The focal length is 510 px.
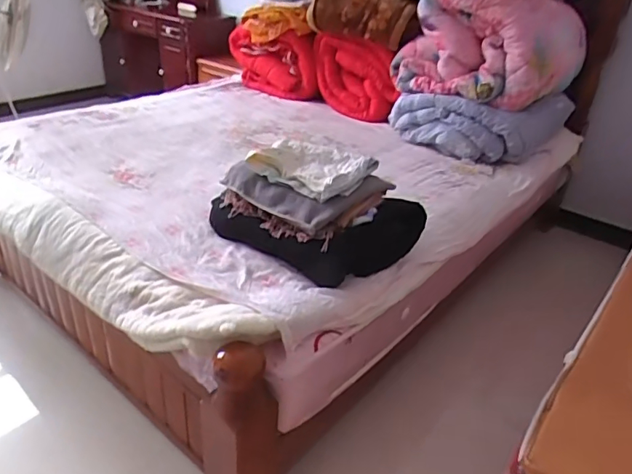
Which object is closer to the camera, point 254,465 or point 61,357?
point 254,465

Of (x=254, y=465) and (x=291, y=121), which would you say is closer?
(x=254, y=465)

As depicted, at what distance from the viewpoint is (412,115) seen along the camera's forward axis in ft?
7.51

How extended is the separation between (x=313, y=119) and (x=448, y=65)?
67.5 cm

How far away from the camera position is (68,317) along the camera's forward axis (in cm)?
161.7

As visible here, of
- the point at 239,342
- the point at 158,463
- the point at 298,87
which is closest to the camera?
the point at 239,342

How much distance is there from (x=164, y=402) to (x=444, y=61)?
190.5 centimetres

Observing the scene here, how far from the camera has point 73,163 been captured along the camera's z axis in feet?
5.41

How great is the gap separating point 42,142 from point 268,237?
99.7 cm

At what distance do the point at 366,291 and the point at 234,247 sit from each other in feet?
1.15

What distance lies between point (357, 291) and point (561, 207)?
189.9cm

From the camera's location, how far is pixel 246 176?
130.2 centimetres

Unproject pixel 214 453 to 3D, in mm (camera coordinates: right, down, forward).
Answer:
(-214, 459, 1072)

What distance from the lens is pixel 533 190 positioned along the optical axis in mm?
2157

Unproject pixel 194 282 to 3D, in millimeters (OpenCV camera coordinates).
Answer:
(-277, 104, 1152)

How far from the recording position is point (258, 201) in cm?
125.3

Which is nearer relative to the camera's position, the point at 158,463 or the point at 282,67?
the point at 158,463

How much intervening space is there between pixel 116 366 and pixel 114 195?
0.49m

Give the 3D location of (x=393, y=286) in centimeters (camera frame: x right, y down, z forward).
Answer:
(19.9, 12.7, 131.4)

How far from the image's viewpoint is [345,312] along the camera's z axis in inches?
44.43

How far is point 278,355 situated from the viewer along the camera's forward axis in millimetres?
1044

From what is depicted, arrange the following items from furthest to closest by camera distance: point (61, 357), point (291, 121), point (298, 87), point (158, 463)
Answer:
point (298, 87)
point (291, 121)
point (61, 357)
point (158, 463)

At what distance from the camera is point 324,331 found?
1.10 m
